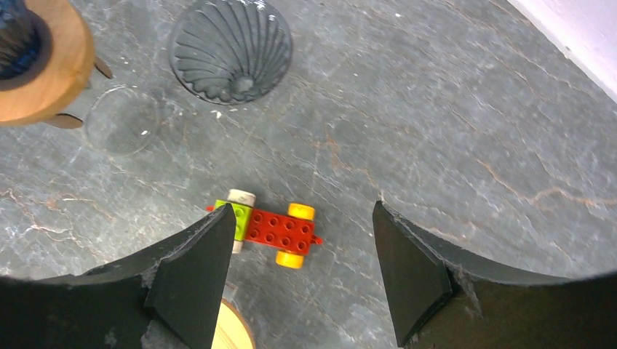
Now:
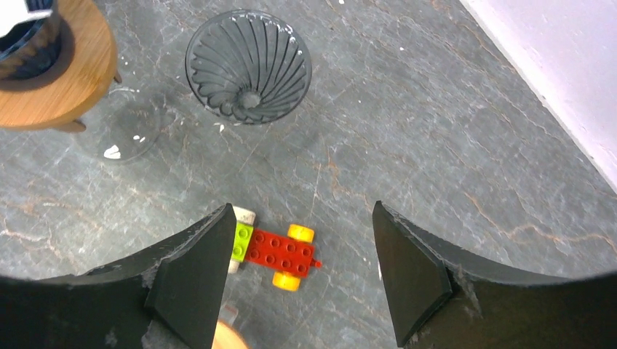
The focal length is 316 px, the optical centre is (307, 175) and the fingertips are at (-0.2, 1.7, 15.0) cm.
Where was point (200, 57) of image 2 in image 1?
[185, 46]
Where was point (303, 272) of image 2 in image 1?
[303, 249]
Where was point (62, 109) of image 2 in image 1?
[46, 102]
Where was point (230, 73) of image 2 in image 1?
[219, 59]
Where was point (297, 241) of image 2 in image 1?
[298, 219]
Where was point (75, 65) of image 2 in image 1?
[55, 60]
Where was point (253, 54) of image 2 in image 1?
[240, 39]
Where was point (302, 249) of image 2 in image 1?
[301, 226]
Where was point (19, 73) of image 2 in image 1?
[6, 73]
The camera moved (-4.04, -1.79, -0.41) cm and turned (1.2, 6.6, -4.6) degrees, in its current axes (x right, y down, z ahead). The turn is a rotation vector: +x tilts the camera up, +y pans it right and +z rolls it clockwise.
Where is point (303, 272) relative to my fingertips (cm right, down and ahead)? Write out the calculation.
Match in image 1: (303, 249)
Lens distortion: small
Corrected for the turn = (303, 249) rotated by (-1.2, -6.6, 4.6) degrees = (260, 255)
Shift in x = 260 − 303 = -43 px
Pixels from centre = 260 − 307 = -47 px
Depth = (focal length × move right − pixels from centre × move ahead) / shift = (316 × (-4.04) − (-47) × (-0.41)) / (-43) = (-1276.64 − 19.27) / (-43) = -1295.91 / (-43) = 30.1 cm
Right of the camera = (x − centre x) × depth / focal length = (303 − 307) × 30.1 / 316 = -0.4 cm
Down from the camera = (y − centre y) × depth / focal length = (272 − 175) × 30.1 / 316 = 9.2 cm
From the fingertips = (right, down, depth) − fingertips = (-0.4, 9.2, 30.1) − (-0.2, 1.7, 15.0) = (-0.2, 7.5, 15.1) cm
Would closing now pinch that exact spot? no
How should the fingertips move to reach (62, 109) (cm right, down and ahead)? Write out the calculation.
Match in image 1: (46, 102)
Lens distortion: small
Corrected for the turn = (46, 102) rotated by (-1.2, -6.6, 4.6) degrees = (-13, 77)
Shift in x = -13 − 62 = -75 px
Pixels from centre = -13 − 307 = -320 px
Depth = (focal length × move right − pixels from centre × move ahead) / shift = (316 × (-4.04) − (-320) × (-0.41)) / (-75) = (-1276.64 − 131.2) / (-75) = -1407.84 / (-75) = 18.8 cm
Right of the camera = (x − centre x) × depth / focal length = (62 − 307) × 18.8 / 316 = -14.6 cm
Down from the camera = (y − centre y) × depth / focal length = (109 − 175) × 18.8 / 316 = -3.9 cm
From the fingertips = (right, down, depth) − fingertips = (-14.6, -3.9, 18.8) − (-0.2, 1.7, 15.0) = (-14.4, -5.6, 3.8) cm
Would closing now pinch that exact spot? no
